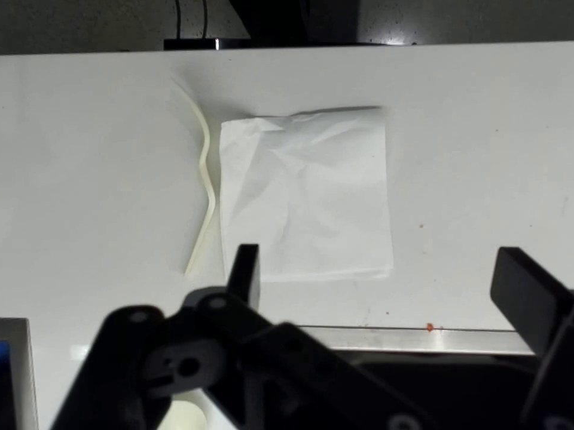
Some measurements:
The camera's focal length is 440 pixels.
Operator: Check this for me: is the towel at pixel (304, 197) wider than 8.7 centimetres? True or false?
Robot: true
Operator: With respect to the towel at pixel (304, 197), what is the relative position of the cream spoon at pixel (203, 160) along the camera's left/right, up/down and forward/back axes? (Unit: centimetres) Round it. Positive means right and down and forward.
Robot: [-7, -3, -1]
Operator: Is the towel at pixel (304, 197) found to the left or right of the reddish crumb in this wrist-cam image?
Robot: left
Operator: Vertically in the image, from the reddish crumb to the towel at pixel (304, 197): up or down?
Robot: up
